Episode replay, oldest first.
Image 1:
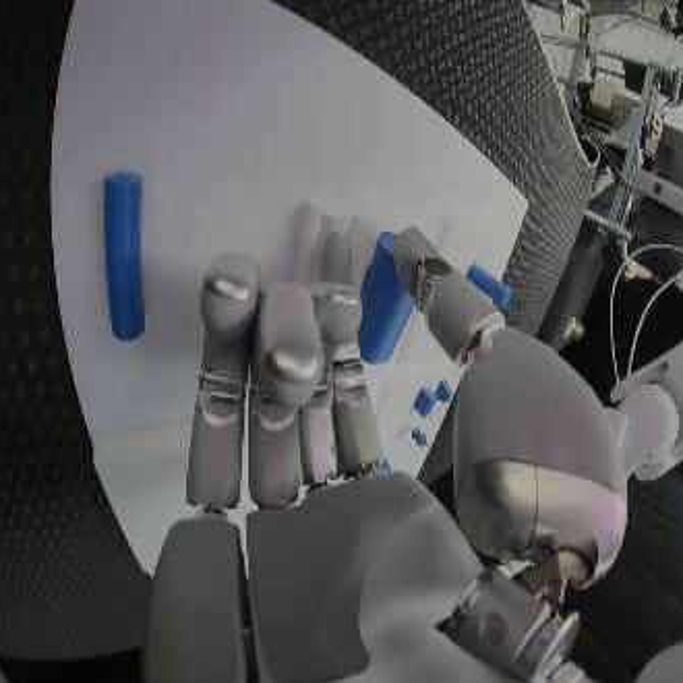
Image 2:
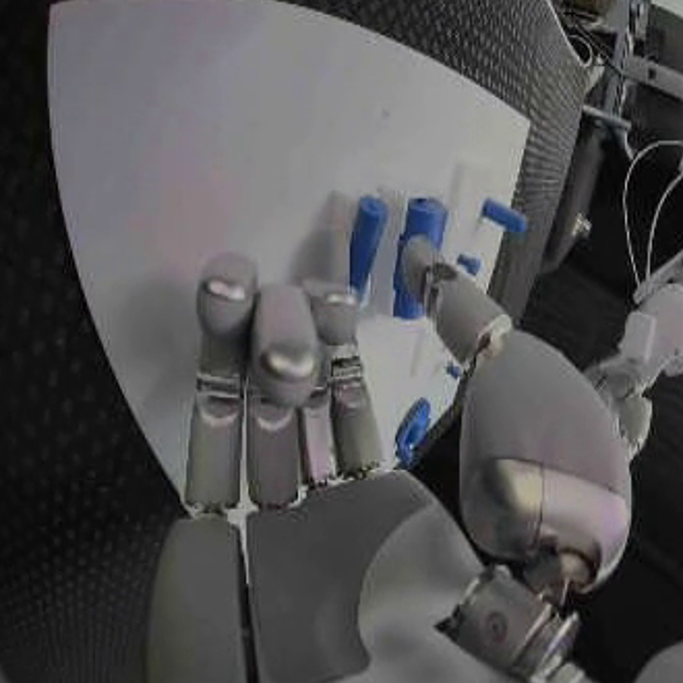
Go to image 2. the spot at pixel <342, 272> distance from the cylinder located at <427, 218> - 5.3 cm
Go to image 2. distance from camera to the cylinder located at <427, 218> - 13.8 cm
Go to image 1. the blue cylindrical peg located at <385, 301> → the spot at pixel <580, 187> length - 53.5 cm
